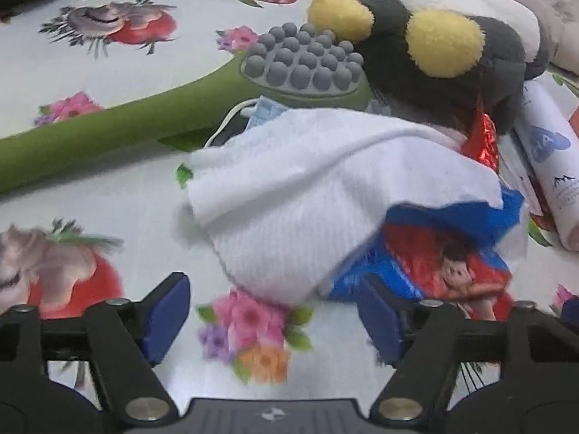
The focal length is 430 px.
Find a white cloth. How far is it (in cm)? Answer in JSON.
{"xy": [303, 188], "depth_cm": 21.8}
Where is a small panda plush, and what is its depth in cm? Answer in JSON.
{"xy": [442, 47], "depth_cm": 26.7}
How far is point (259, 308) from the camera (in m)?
0.211
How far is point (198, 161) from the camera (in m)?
0.248
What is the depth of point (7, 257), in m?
0.185
